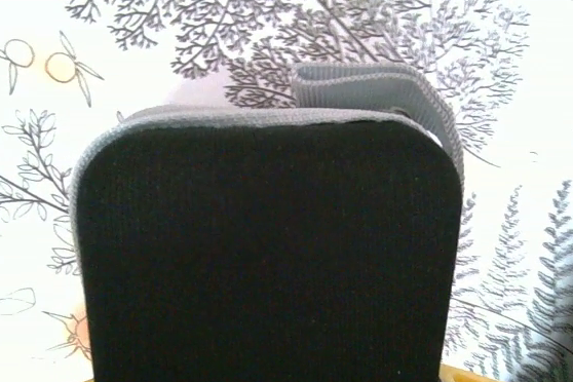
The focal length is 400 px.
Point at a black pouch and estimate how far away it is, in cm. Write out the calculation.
Location: (267, 301)
Opposite edges: (81, 274), (453, 274)
Size in pixels = 453 − 81 = 372 px
True size ≈ 5.8 cm
Depth = focal length × true size / size in pixels = 400 × 5.8 / 372 = 6.2 cm
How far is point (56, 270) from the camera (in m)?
0.101
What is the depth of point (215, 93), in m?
0.103
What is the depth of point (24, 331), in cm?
10.2
